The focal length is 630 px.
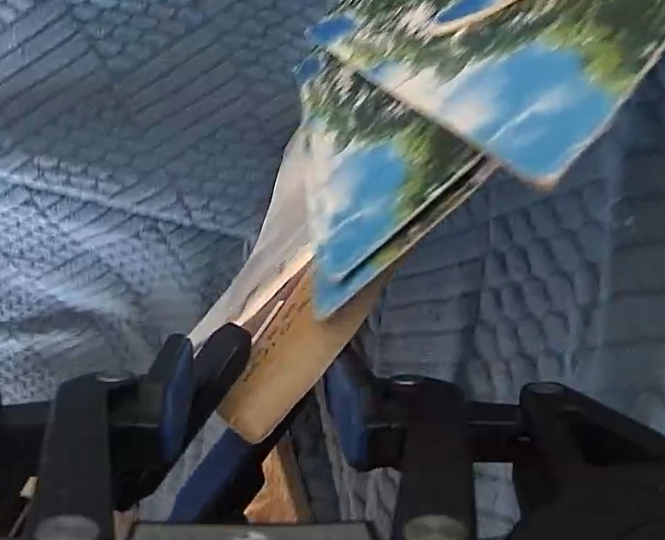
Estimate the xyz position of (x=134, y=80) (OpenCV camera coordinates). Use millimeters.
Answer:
(-102, -98, 304)

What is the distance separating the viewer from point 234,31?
0.29 metres

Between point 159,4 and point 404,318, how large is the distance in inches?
7.41

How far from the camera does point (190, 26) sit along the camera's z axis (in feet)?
0.95

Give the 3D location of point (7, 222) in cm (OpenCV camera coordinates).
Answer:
(-21.4, -2.9, 37.5)

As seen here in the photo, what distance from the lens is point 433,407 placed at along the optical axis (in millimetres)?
92

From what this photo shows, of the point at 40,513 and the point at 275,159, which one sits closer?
the point at 40,513

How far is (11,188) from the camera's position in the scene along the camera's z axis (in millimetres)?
355

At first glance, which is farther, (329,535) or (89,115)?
(89,115)

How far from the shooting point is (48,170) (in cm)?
32.5

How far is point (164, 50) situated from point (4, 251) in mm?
202

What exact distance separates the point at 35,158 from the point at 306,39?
0.16 m

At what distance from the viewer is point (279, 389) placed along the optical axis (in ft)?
0.42

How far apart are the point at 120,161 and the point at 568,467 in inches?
12.24

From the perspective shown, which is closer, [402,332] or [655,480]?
[655,480]

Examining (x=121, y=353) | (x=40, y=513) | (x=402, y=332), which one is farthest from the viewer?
(x=121, y=353)

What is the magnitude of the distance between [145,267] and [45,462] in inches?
14.40

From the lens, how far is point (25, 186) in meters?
0.35

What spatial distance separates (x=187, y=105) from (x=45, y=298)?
0.696 feet

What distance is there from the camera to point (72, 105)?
0.998 feet

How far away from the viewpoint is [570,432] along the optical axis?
82 millimetres

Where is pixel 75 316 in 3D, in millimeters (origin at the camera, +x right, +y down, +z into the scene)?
(-197, 39, 455)

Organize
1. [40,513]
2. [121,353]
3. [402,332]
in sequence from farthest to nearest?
[121,353] → [402,332] → [40,513]
